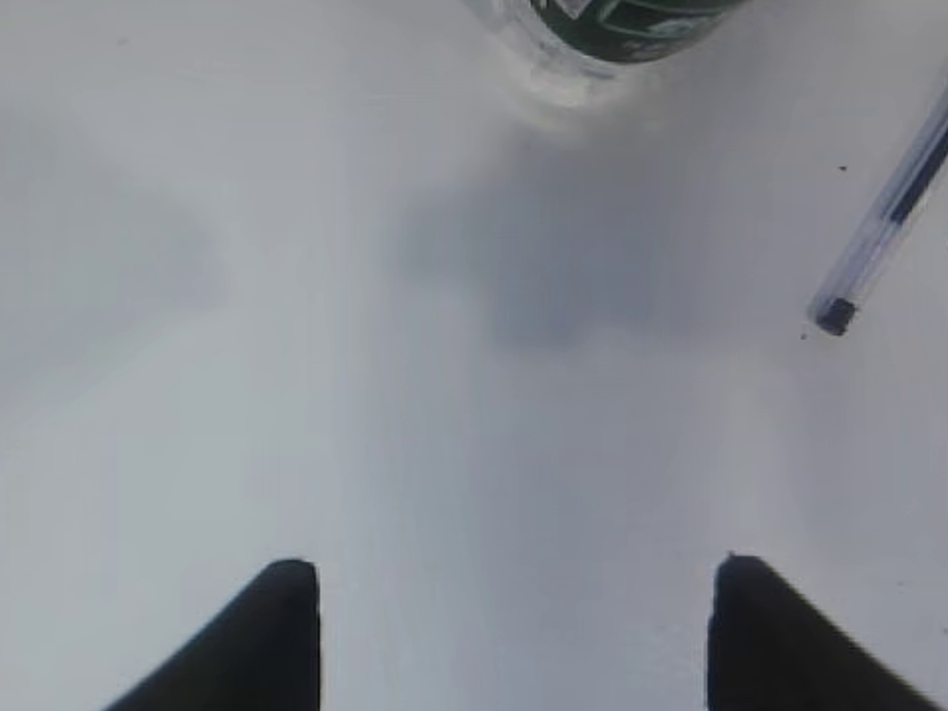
[request] From fingertips to the bottle at (599, 0), what's the distance?
A: 9 centimetres
B: 5 centimetres
C: 3 centimetres
D: 15 centimetres
[reply] D
